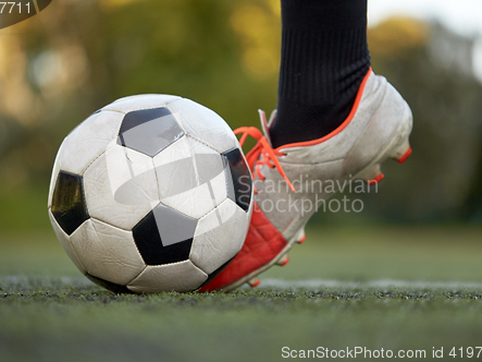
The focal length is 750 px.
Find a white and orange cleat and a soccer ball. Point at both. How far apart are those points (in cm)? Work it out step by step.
White and orange cleat: at (311, 170), depth ≈ 88.0 cm
Soccer ball: at (150, 195), depth ≈ 73.9 cm
Difference across the image ≈ 17.5 cm
Depth difference = 88.0 − 73.9 = 14.1 cm
Distance = √(difference across the image² + depth difference²) = √(17.5² + 14.1²) = 22.5 cm
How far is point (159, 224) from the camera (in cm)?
73.8
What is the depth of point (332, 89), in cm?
88.1
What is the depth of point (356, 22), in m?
0.87
